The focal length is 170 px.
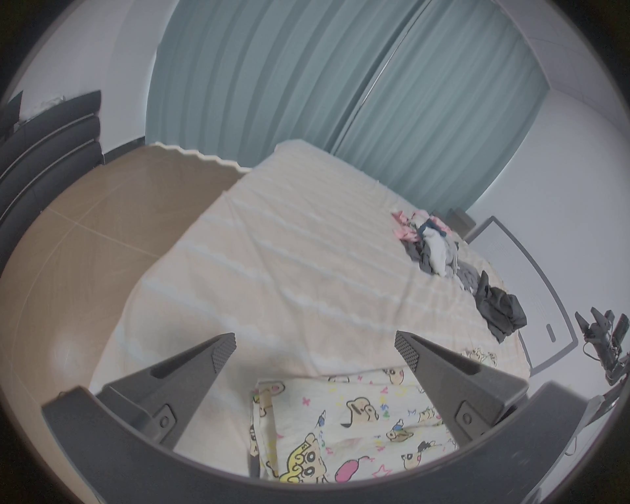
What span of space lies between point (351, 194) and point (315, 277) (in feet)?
1.59

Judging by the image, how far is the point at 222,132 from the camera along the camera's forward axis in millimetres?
1080

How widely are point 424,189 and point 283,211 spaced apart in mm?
1645

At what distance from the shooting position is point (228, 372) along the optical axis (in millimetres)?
136

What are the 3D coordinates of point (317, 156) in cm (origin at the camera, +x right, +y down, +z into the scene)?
(1.3, -52.5, 86.4)

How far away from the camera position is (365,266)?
36.5 centimetres

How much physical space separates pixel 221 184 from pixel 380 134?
1242mm

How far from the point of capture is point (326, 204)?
0.49 metres

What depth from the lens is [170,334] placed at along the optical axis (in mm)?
133

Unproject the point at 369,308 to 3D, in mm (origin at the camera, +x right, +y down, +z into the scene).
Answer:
(96, 99, 284)

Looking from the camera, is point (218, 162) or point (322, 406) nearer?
point (322, 406)

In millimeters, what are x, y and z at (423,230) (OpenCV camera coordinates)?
(396, -78, 554)

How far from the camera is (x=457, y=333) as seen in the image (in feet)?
1.15

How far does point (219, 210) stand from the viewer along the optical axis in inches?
11.51

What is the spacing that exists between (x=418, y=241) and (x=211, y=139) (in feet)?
5.28

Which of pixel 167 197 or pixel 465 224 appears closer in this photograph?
pixel 167 197

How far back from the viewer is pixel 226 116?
99.7 cm

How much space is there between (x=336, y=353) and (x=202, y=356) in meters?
0.18

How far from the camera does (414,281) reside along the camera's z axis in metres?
0.42

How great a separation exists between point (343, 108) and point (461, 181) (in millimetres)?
1389

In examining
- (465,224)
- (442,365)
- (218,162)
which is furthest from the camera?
(465,224)

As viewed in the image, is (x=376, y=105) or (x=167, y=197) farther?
(x=376, y=105)

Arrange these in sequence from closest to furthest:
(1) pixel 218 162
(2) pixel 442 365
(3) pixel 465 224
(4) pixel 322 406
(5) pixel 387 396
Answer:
(2) pixel 442 365 → (4) pixel 322 406 → (5) pixel 387 396 → (1) pixel 218 162 → (3) pixel 465 224
